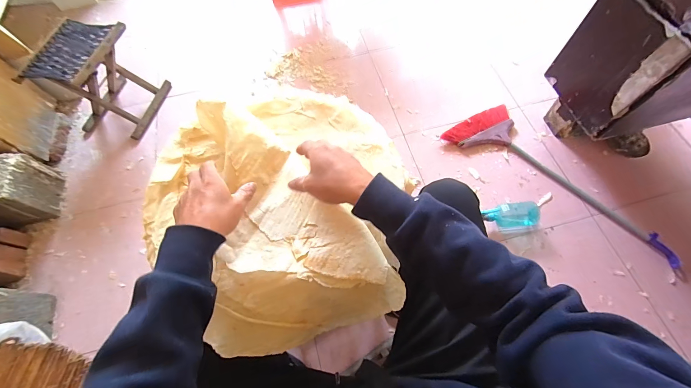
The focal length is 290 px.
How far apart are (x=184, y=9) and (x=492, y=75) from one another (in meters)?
1.611

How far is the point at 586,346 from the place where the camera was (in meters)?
0.233

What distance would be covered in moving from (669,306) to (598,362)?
1.013 metres

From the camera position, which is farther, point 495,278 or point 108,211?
point 108,211

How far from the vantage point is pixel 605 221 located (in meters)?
0.978

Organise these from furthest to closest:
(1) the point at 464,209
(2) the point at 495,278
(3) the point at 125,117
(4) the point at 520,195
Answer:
(3) the point at 125,117 > (4) the point at 520,195 > (1) the point at 464,209 > (2) the point at 495,278

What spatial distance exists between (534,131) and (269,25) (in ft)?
4.710

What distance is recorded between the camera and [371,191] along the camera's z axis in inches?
13.34

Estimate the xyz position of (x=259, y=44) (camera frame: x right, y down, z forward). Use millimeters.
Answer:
(-471, -823, 1619)

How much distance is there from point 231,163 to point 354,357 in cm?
70.5

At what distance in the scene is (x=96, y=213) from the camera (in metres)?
1.111

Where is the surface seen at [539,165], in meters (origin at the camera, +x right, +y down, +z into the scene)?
(0.715, -0.105, 1.082)

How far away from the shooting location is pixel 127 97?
131.9 cm

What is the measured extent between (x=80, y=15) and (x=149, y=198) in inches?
70.87

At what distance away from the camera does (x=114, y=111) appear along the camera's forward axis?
1.196 metres

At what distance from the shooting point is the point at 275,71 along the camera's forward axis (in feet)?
4.418

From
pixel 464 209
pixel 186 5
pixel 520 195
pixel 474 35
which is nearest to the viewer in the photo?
pixel 464 209

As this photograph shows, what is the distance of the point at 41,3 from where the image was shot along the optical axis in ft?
4.812

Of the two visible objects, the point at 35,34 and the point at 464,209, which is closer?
the point at 464,209

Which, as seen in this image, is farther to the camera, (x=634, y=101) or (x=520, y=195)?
(x=520, y=195)

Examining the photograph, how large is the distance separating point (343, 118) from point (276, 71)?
96.3 cm

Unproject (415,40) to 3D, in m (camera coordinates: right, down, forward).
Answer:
(0.355, -0.776, 1.486)

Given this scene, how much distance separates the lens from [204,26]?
1.568 metres
